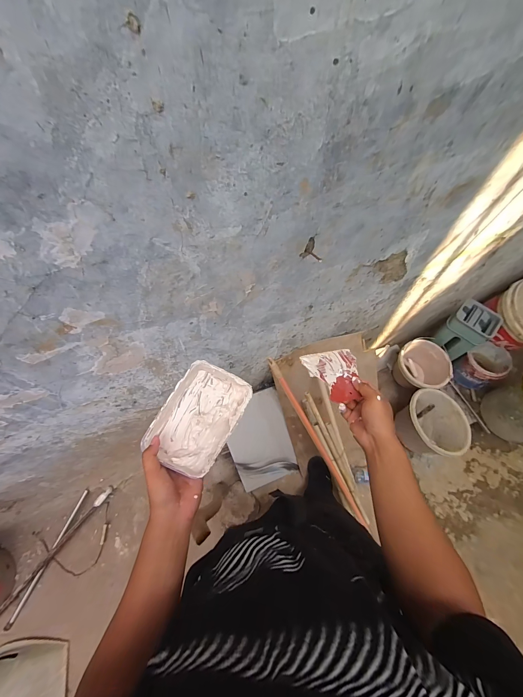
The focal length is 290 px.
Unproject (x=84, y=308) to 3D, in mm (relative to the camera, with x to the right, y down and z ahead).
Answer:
(-277, -62, 449)

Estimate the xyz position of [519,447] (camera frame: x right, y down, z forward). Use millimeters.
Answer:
(1321, 508, 1475)

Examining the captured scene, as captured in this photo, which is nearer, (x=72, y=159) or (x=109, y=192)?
(x=72, y=159)

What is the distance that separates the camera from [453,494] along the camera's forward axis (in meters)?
1.380

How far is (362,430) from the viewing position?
0.496 meters

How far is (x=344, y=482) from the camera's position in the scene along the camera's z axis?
117.1cm

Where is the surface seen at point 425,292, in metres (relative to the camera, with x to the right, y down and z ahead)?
(0.640, -0.218, 1.122)

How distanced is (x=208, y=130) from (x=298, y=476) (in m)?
1.388

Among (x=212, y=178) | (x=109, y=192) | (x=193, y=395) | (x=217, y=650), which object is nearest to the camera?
(x=217, y=650)

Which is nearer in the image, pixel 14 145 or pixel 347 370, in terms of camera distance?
pixel 14 145

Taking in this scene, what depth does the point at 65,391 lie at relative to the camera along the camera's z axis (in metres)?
0.612

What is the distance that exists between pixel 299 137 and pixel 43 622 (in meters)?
1.959

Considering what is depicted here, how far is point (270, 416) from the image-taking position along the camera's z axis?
3.892 ft

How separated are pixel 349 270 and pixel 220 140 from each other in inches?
18.68

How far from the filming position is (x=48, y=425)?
2.302 feet

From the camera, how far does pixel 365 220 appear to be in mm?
575

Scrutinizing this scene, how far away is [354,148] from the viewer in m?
0.415

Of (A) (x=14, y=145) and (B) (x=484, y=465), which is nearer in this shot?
(A) (x=14, y=145)

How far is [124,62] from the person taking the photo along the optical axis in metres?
0.242

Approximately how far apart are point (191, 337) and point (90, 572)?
1.345 meters

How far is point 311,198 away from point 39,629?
1.929 metres

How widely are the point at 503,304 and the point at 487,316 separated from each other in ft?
0.375

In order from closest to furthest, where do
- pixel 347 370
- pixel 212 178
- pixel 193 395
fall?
pixel 212 178 → pixel 193 395 → pixel 347 370
